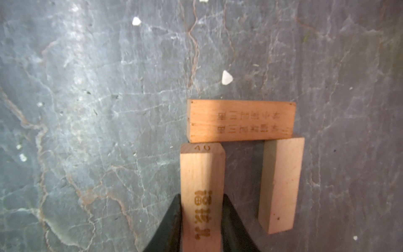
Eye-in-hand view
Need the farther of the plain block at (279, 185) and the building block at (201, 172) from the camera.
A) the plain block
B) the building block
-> A
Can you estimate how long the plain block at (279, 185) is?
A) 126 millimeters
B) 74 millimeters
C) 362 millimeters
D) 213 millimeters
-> B
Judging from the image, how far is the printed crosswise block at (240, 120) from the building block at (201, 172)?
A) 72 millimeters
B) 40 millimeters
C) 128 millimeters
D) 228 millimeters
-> B
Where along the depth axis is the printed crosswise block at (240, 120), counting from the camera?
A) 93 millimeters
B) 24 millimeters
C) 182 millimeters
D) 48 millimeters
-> A
